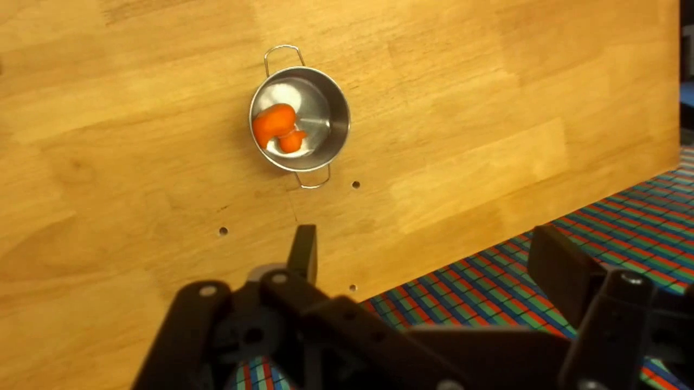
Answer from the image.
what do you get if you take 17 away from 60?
43

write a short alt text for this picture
a small metal pot with something bright orange inside, on a wooden table seen from above a black gripper.

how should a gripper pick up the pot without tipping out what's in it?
grip it firmly by the rim or a handle and lift slowly, keeping it level.

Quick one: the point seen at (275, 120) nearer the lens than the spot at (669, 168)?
yes

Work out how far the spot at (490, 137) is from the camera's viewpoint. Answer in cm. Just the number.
51.2

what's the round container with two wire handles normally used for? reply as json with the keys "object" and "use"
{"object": "metal pot", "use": "cooking or heating food"}

